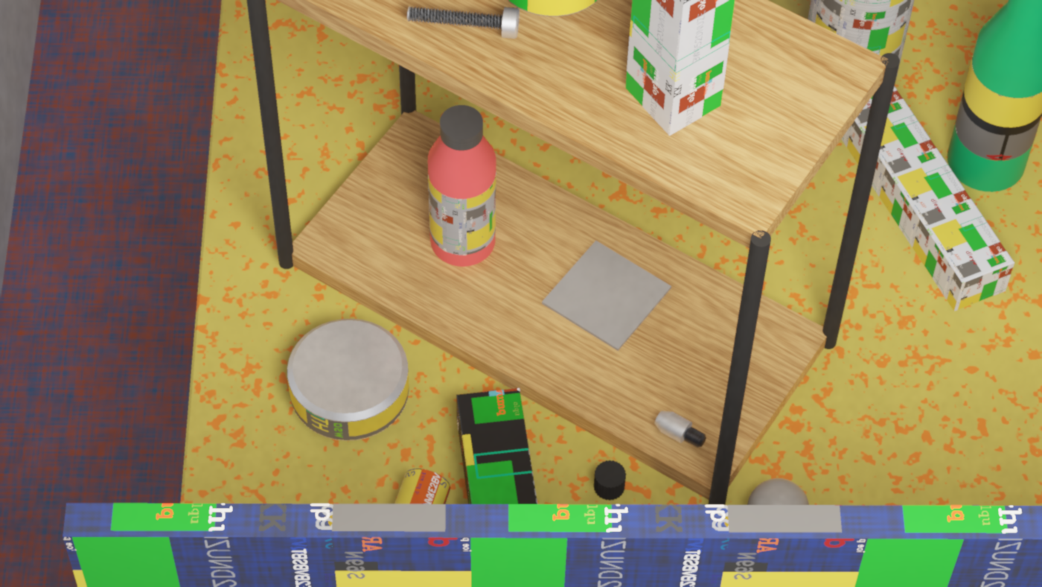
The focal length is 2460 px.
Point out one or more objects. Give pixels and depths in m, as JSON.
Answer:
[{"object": "can", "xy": [348, 379], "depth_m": 1.722}, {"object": "plug", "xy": [679, 428], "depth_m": 1.708}]

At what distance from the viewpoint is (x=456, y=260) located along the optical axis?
1.793m

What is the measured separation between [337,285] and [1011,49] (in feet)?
1.683

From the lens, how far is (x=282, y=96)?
1.903 metres

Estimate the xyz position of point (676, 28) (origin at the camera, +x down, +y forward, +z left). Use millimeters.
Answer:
(-151, 1399, -89)

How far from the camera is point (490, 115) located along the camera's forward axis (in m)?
1.896

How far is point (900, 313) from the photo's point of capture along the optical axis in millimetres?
1801

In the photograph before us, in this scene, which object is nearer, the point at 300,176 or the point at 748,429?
the point at 748,429

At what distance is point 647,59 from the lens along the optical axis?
1.453m

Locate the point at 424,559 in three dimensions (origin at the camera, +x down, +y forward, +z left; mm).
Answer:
(143, 1316, 52)

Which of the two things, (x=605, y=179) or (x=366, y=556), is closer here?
(x=366, y=556)

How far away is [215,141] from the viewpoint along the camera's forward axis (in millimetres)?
1879

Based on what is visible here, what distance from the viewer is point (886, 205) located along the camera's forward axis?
1849 mm

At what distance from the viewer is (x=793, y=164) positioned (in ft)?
4.822

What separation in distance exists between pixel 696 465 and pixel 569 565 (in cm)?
40.1

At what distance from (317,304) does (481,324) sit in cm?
12.4

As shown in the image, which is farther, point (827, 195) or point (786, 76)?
point (827, 195)

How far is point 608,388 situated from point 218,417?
0.911 ft
